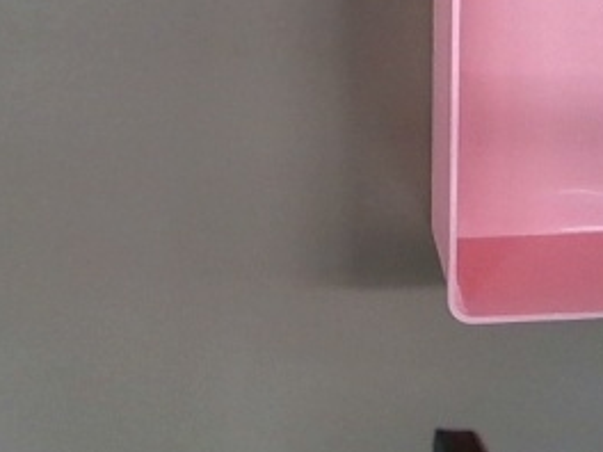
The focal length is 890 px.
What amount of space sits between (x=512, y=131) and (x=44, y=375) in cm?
36.6

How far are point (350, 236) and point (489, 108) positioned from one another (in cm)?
12.5

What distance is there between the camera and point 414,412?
2.164 ft

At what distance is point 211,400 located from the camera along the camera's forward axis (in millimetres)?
649

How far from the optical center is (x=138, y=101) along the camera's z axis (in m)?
0.56

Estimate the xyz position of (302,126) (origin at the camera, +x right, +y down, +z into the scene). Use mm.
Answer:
(0, -65, 576)

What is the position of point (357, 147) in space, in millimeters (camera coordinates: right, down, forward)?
(36, -53, 584)

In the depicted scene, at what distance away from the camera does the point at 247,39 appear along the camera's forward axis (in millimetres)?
554

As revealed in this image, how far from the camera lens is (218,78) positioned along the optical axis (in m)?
0.56

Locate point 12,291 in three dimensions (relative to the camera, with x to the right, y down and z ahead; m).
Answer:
(-0.201, 0.045, 0.609)

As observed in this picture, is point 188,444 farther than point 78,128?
Yes

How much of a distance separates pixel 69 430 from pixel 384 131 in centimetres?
31.5

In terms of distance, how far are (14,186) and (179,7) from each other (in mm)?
164

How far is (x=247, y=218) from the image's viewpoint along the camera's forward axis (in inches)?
23.56

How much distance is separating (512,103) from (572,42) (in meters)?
0.05

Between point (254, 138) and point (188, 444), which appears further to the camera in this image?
point (188, 444)

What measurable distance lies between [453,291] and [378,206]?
0.345ft

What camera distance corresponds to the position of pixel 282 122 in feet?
1.89

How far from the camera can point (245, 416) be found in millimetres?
655

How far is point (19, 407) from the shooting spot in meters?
0.64
